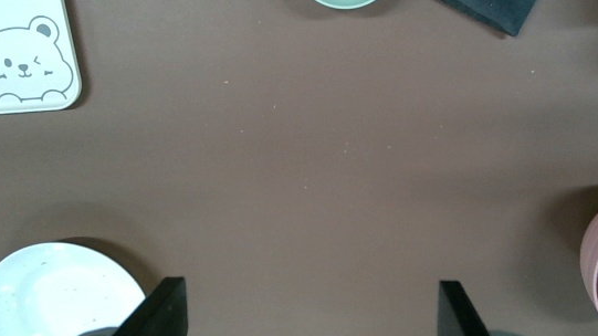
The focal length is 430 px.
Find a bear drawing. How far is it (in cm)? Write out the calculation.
Position in the image: (28, 69)
Endpoints: (26, 28), (32, 99)
Span in the image = sqrt((32 - 26)^2 + (99 - 28)^2) = 71 px
Real span: about 8.6 cm
Depth = focal length * real span / span in the image = 430 * 8.6 / 71 = 52.1 cm
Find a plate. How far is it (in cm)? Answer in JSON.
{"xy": [52, 292], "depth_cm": 58.1}
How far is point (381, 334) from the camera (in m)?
0.60
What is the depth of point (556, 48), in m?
0.51
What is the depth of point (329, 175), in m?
0.55
